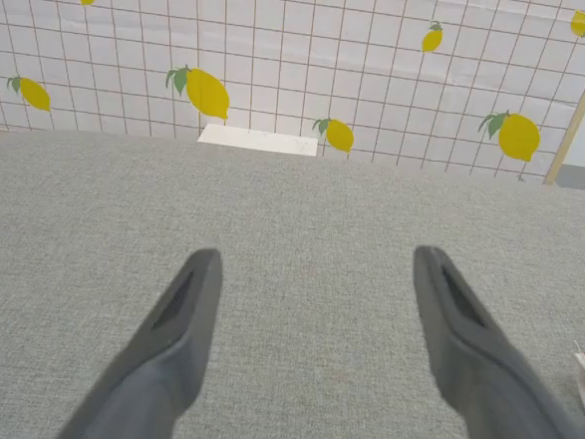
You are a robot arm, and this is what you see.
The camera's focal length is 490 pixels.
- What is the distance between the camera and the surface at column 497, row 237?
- 13.3 inches
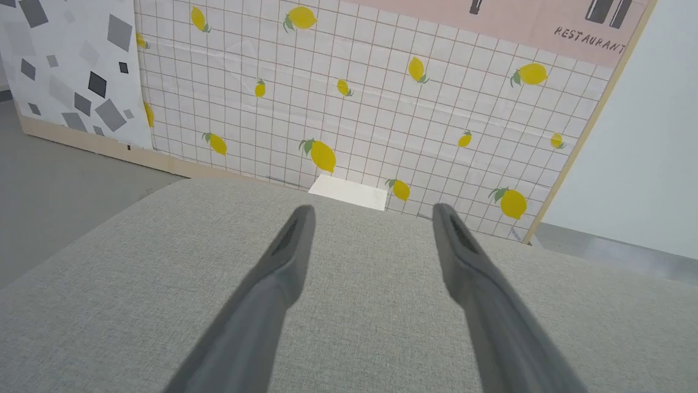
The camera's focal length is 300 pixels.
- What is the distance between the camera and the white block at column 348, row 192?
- 34.4 inches
